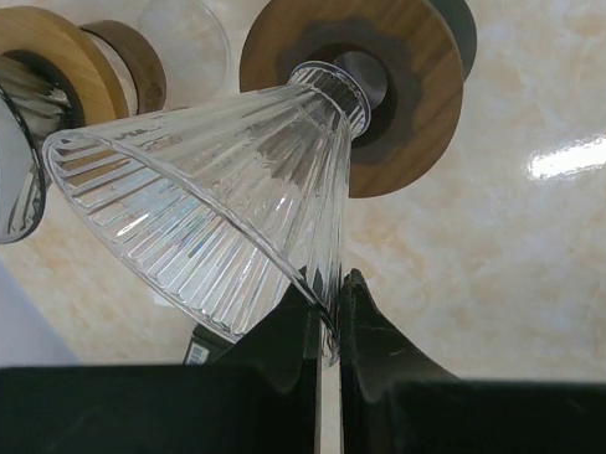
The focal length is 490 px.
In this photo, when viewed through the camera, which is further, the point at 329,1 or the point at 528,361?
the point at 528,361

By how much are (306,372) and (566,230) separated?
34.4 centimetres

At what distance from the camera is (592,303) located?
14.85 inches

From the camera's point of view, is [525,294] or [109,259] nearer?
[525,294]

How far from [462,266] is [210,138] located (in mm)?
323

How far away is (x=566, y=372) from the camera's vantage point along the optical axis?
0.42 m

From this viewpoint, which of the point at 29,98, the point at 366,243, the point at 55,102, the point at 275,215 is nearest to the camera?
the point at 275,215

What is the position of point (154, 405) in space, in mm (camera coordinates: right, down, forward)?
(-10, 12, 33)

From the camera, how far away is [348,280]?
12.9 centimetres

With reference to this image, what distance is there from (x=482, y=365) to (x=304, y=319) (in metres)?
0.40

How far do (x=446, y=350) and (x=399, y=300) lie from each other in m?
0.07

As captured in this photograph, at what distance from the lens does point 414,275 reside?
1.390 ft

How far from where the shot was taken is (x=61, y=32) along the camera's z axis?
0.798 ft

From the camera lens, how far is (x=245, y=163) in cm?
12.2

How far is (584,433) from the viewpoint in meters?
0.03

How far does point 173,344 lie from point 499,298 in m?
0.38

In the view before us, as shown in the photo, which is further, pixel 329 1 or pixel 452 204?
pixel 452 204

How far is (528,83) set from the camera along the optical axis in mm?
312

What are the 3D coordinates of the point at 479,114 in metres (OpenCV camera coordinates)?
(0.124, -0.079, 0.333)

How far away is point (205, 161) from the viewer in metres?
0.12

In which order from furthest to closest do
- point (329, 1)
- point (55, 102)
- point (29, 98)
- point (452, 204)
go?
point (452, 204) > point (55, 102) > point (29, 98) > point (329, 1)

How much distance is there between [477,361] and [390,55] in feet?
1.14

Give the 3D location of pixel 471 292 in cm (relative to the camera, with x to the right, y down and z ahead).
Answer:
(14.5, 5.6, 41.1)
